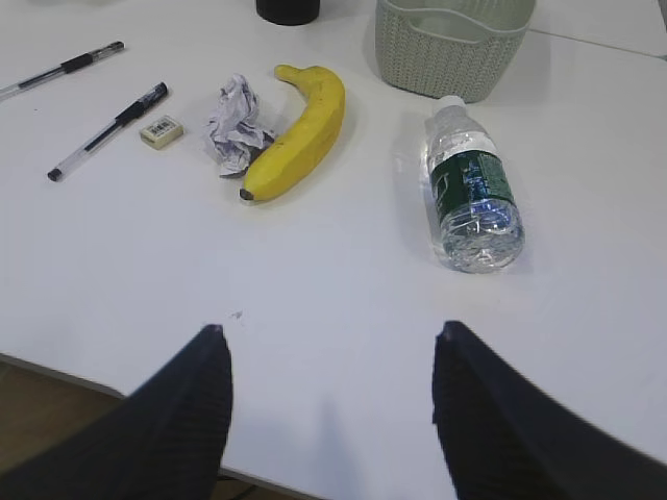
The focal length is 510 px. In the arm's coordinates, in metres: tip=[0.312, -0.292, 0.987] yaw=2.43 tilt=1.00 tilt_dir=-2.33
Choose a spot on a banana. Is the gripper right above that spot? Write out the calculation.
Banana: pixel (297, 129)
Spot straight below the gripper: (294, 475)
Error right in the picture ≈ -0.006 m
Error up in the picture ≈ 0.270 m
Picture right, in the arm's axes = (cos(yaw), sin(yaw)) = (cos(2.43), sin(2.43)) = (-0.757, 0.653)
Picture up, in the arm's axes = (-sin(yaw), cos(yaw)) = (-0.653, -0.757)
Move = error right × picture right + error up × picture up = -0.006 × (-0.757, 0.653) + 0.270 × (-0.653, -0.757) = (-0.172, -0.208) m
Goal = tip + move = (0.312, -0.292) + (-0.172, -0.208) = (0.140, -0.500) m
Length of the move = √((-0.172)² + (-0.208)²) = 0.270 m
Lined up (within 0.02 m)? 0.270 ≥ 0.02, so no
